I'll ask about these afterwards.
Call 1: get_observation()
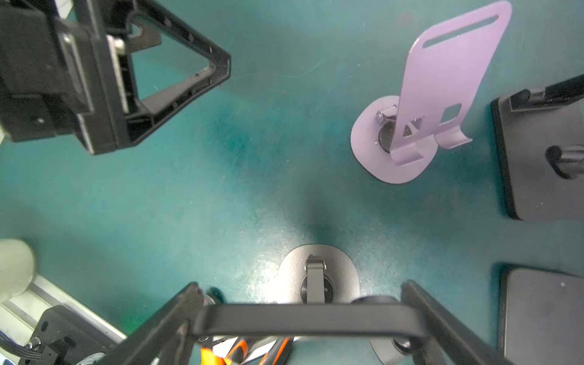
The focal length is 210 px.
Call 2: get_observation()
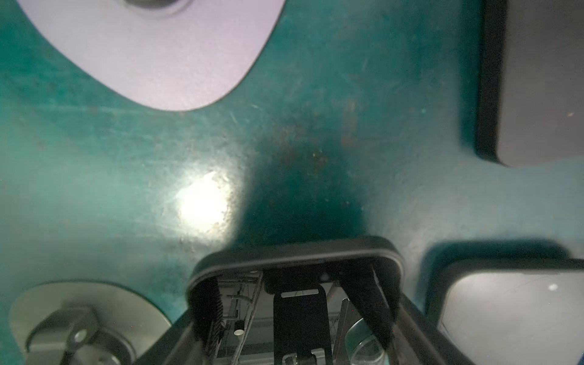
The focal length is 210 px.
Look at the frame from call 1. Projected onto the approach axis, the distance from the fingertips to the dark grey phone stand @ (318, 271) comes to 0.071 metres.
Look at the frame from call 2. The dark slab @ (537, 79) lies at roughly 0.064 metres from the camera.
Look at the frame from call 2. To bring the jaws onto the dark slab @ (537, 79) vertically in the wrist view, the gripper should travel 0.084 metres up.
